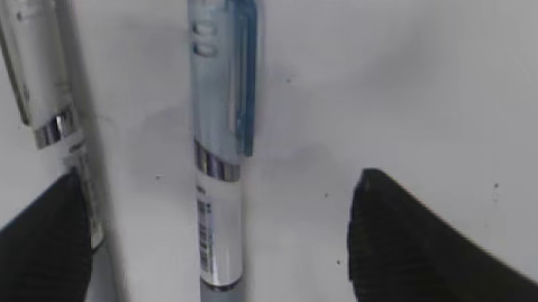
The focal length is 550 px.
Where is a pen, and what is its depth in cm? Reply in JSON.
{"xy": [222, 9], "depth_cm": 12.2}
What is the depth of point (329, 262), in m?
0.154
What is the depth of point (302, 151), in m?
0.143
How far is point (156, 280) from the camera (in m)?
0.162
